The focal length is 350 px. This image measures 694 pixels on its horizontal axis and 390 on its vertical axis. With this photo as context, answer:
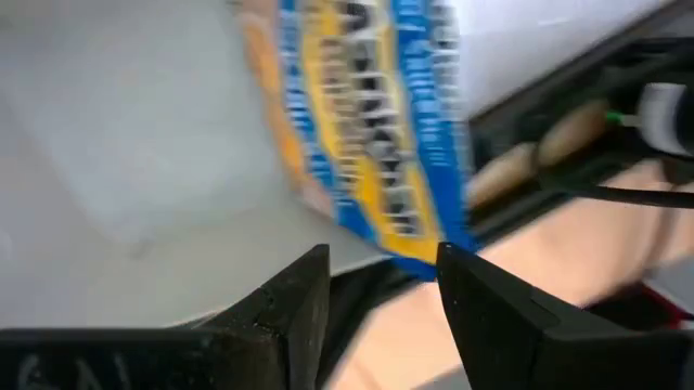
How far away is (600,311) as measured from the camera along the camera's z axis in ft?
0.863

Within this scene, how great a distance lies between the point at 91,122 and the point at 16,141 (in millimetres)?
41

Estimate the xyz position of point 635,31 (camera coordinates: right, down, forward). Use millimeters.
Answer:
(154, -89, 186)

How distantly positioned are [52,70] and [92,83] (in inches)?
0.73

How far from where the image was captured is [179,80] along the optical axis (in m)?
0.180

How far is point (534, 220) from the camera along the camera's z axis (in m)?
0.215

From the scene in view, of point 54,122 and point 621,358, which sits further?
point 54,122

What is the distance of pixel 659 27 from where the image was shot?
18.2cm

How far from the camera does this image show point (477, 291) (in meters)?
0.078

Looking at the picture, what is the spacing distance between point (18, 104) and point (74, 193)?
0.051m

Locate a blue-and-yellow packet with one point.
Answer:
(369, 129)

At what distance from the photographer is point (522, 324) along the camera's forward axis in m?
0.062

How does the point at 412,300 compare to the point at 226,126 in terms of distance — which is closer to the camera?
the point at 226,126

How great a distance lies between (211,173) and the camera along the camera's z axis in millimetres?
198

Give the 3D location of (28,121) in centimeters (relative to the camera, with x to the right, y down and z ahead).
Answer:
(-16.7, -3.9, 18.1)

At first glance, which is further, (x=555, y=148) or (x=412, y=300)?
(x=412, y=300)

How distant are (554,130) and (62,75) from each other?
0.261m

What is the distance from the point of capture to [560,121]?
0.624 ft
